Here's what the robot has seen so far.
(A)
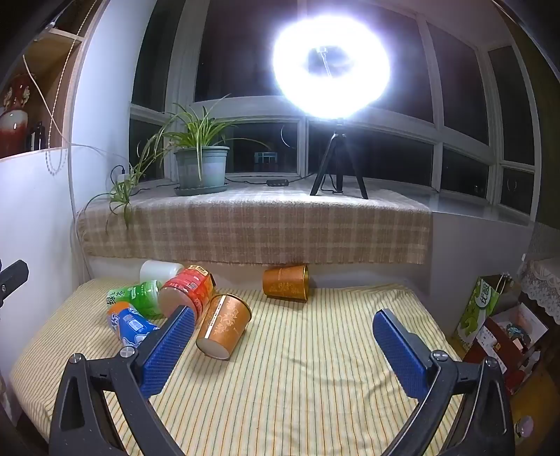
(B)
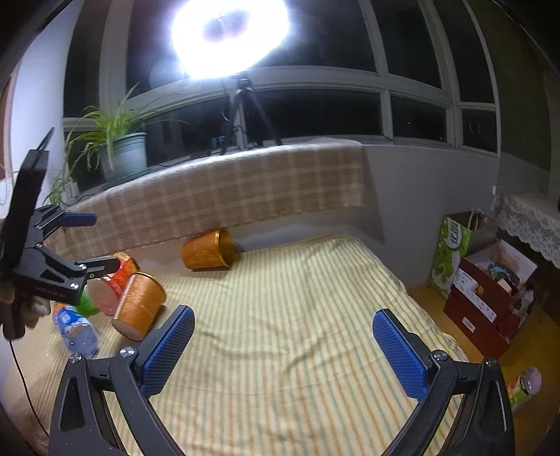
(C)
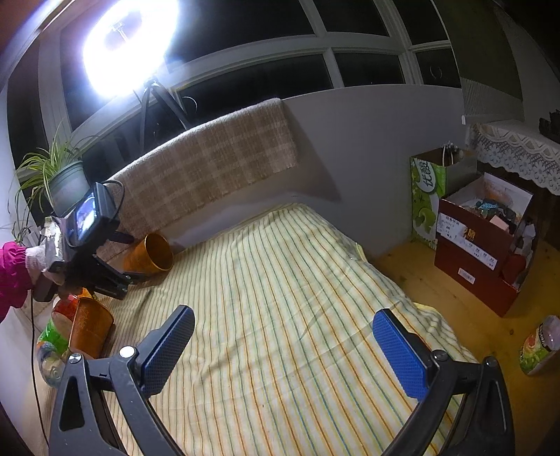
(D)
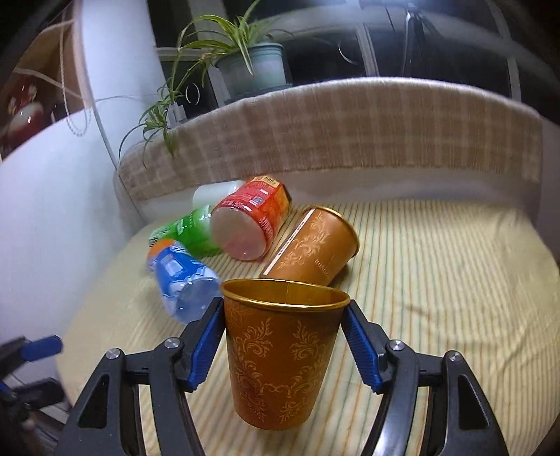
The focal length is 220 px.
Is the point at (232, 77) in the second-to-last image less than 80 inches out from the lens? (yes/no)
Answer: yes
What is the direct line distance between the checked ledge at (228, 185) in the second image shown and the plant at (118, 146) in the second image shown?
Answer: 12.7 inches
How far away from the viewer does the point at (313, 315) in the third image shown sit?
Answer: 7.3 inches
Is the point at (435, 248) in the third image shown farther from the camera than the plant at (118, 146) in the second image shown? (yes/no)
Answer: yes
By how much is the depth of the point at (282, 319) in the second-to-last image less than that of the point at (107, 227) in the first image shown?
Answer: 9.0 inches
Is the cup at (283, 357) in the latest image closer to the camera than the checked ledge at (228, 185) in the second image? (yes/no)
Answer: yes
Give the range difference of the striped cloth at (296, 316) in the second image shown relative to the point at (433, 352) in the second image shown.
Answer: 8.0 inches
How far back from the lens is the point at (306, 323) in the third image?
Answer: 7.0 inches
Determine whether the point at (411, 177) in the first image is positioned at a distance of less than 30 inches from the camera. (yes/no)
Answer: no
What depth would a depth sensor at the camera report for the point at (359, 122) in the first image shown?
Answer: 40.1 inches
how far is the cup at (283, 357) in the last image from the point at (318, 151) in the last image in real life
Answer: 11.4 inches
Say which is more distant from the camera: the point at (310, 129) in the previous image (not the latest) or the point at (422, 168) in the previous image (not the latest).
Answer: the point at (422, 168) in the previous image (not the latest)
